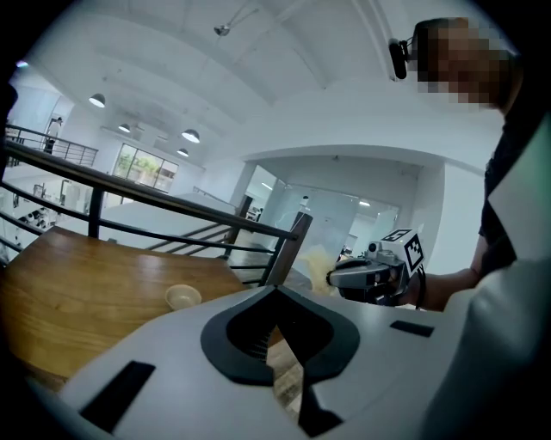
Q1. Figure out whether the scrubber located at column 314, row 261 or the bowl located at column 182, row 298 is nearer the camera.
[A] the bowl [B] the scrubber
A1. [B]

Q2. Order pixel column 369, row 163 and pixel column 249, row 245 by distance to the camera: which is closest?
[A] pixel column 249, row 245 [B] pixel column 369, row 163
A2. [B]

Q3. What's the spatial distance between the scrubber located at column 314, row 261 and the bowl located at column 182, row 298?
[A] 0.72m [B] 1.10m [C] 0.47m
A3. [C]

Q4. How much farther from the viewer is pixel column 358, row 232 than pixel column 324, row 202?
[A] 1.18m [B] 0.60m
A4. [A]

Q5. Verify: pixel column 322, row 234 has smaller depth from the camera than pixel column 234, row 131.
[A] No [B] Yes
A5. [B]

